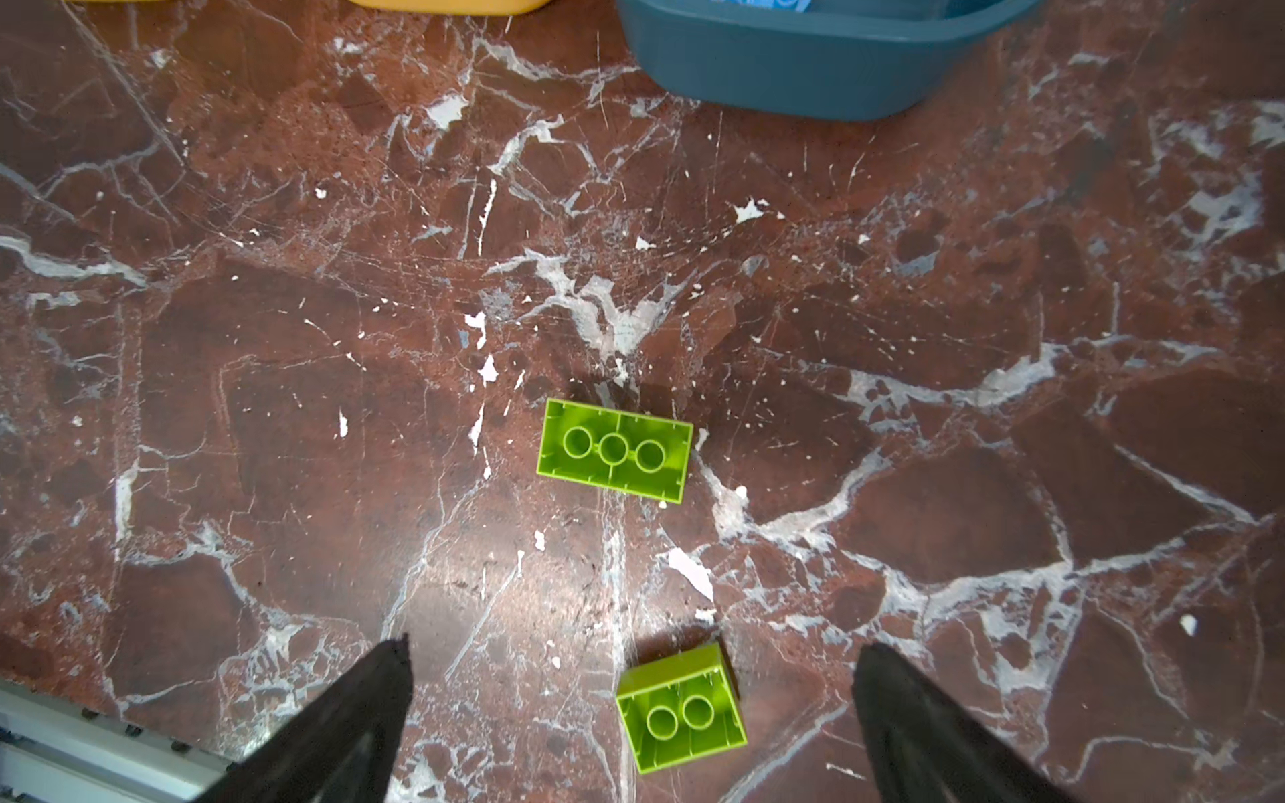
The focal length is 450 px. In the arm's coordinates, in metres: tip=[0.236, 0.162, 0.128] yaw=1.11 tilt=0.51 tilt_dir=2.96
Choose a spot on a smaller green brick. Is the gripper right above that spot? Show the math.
Smaller green brick: at (604, 447)
Going straight down, the gripper lands at: (659, 525)
Gap right in the image ≈ -0.022 m
Gap up in the image ≈ 0.035 m
Image right, in the arm's axes = (cos(yaw), sin(yaw)) = (cos(1.11), sin(1.11)) = (0.445, 0.896)
Image up, in the arm's axes = (-sin(yaw), cos(yaw)) = (-0.896, 0.445)
Move = gap right · image right + gap up · image up = -0.022 · (0.445, 0.896) + 0.035 · (-0.896, 0.445) = (-0.041, -0.004) m
New position = tip + move = (0.236, 0.162) + (-0.041, -0.004) = (0.195, 0.158) m
Distance to move = √((-0.041)² + (-0.004)²) = 0.041 m
Lined up (within 0.02 m)? 0.041 ≥ 0.02, so no
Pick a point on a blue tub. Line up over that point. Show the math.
Blue tub: at (850, 59)
Going straight down, the gripper lands at: (659, 525)
Gap right in the image ≈ 0.069 m
Gap up in the image ≈ 0.160 m
Image right, in the arm's axes = (cos(yaw), sin(yaw)) = (cos(1.11), sin(1.11)) = (0.445, 0.896)
Image up, in the arm's axes = (-sin(yaw), cos(yaw)) = (-0.896, 0.445)
Move = gap right · image right + gap up · image up = 0.069 · (0.445, 0.896) + 0.160 · (-0.896, 0.445) = (-0.113, 0.133) m
New position = tip + move = (0.236, 0.162) + (-0.113, 0.133) = (0.123, 0.295) m
Distance to move = √((-0.113)² + 0.133²) = 0.175 m
Lined up before moving (within 0.02 m)? 0.175 ≥ 0.02, so no
